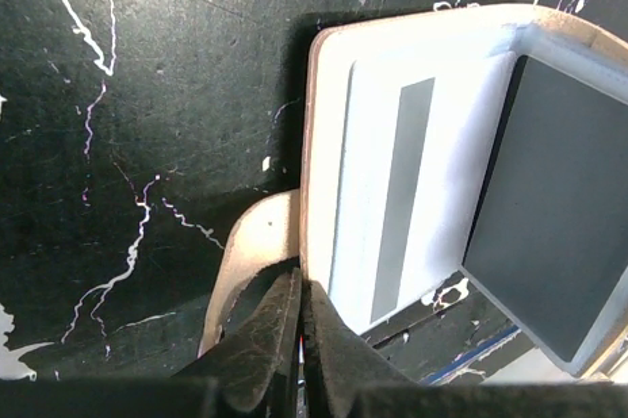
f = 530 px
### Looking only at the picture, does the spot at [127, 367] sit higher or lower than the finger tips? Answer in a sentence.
In the picture, the spot at [127, 367] appears lower than the finger tips.

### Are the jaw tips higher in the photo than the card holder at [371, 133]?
No.

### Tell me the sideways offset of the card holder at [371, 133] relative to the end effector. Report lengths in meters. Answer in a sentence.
The lateral offset of the card holder at [371, 133] from the gripper fingertips is 0.018 meters right.

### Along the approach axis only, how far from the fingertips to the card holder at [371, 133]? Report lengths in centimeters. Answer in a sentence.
The gripper's remaining advance to be level with the card holder at [371, 133] is 2.3 centimeters.

